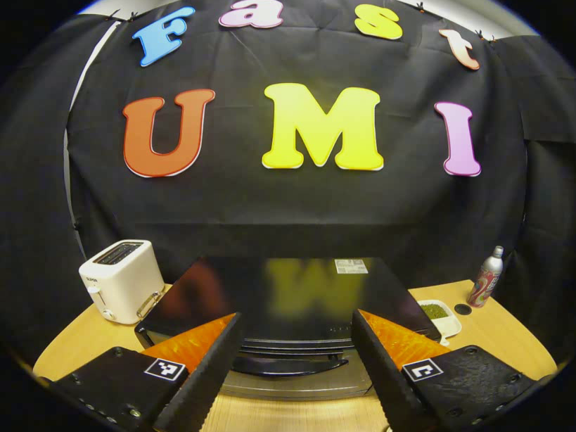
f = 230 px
Q: In three-dimensional space, how far apart are the black electric oven at pixel (290,291) and the small white divided tray at pixel (439,314)? Reply in plain English.
A: distance from the black electric oven at pixel (290,291) to the small white divided tray at pixel (439,314) is roughly 37.4 centimeters
Q: Depth check: which is nearer the camera, the black electric oven at pixel (290,291) or the white toaster at pixel (121,281)? Reply in plain English.
A: Between the black electric oven at pixel (290,291) and the white toaster at pixel (121,281), the one more in the foreground is the black electric oven.
Q: Camera-to-point (463,335) range? Reply in plain English.
A: The distance from the camera to point (463,335) is 29.4 centimeters.
Q: dist the white toaster at pixel (121,281) to point (155,91)? Reply in plain English.
A: The distance of the white toaster at pixel (121,281) from point (155,91) is about 57.7 centimeters.
Q: Is point (484,281) at less than 16 centimeters from the camera? Write 1 for yes and 0 for no.
A: 0
Q: Compute the depth of the drink can at pixel (487,286) in camera coordinates. Reply in plain English.
A: From the lens, the drink can at pixel (487,286) is about 34.3 centimeters away.
Q: Work out which of point (152,259) and the small white divided tray at pixel (439,314) is closer to the camera. Reply in plain English.
A: Between point (152,259) and the small white divided tray at pixel (439,314), the lens is nearest to the small white divided tray at pixel (439,314).
